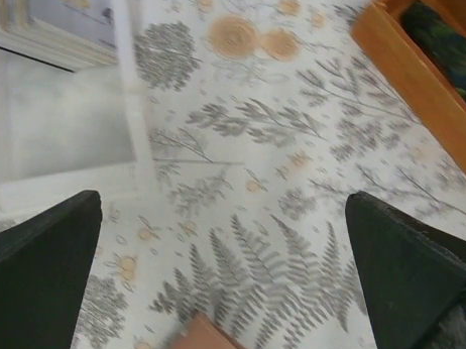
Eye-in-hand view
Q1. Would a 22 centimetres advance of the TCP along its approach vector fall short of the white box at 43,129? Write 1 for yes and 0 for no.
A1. 0

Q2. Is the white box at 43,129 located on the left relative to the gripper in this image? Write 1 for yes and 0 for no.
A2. 1

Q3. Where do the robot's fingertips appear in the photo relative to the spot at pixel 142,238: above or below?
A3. above

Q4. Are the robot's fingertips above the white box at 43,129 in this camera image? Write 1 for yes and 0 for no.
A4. 0

